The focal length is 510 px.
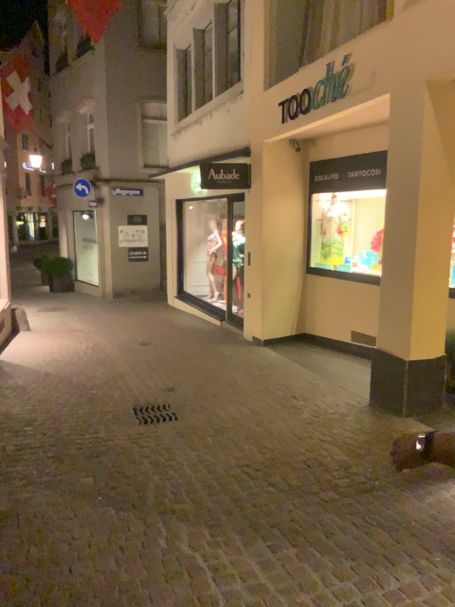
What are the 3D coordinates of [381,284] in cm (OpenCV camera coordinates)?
(137, -11, 450)

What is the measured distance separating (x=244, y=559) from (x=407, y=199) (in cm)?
297

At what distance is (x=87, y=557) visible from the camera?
2.48 meters

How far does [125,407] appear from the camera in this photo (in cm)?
473

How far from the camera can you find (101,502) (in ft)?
9.83

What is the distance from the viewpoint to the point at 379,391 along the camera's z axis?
14.8ft

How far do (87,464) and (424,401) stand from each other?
9.08ft

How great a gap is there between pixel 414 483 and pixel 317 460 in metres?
0.66

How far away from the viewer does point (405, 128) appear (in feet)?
13.4

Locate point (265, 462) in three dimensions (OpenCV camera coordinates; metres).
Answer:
(0.27, 1.15, 3.53)

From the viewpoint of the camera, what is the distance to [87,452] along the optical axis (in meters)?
3.72

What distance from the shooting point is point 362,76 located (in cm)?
452

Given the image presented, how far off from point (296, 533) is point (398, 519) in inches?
22.6

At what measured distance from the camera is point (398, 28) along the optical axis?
4117 mm

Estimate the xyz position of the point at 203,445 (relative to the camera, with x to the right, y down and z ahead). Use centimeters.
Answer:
(-17, 113, 385)

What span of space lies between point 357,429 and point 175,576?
216 centimetres

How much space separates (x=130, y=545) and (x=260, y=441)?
153cm

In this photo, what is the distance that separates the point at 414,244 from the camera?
4055 millimetres
